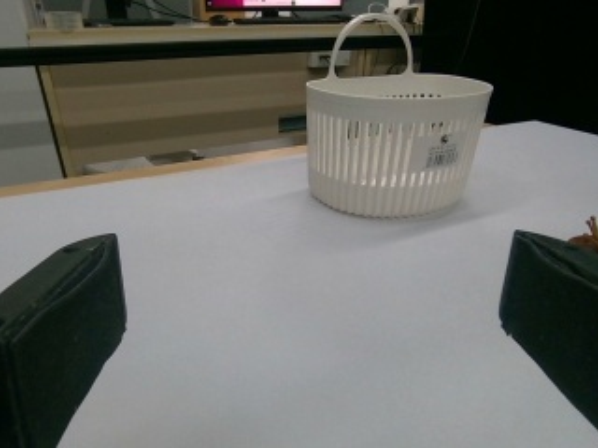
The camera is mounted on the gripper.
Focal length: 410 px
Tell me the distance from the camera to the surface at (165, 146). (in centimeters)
145.3
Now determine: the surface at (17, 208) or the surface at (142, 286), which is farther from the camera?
surface at (17, 208)
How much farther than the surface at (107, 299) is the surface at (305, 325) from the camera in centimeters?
14.8
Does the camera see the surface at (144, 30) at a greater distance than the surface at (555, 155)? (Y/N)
Y
